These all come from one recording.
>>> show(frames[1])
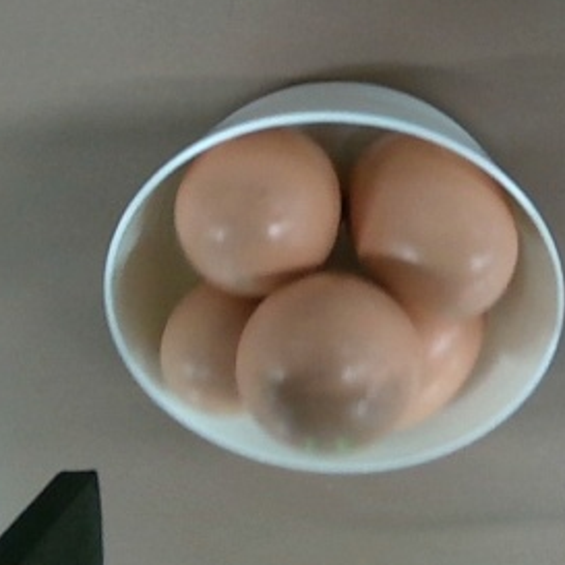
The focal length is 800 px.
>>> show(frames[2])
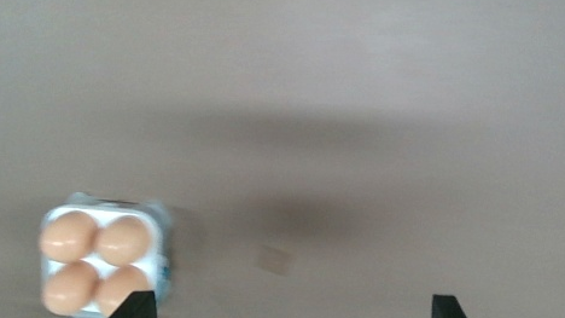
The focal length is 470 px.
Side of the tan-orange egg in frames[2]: left.
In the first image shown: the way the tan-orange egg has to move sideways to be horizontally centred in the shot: left.
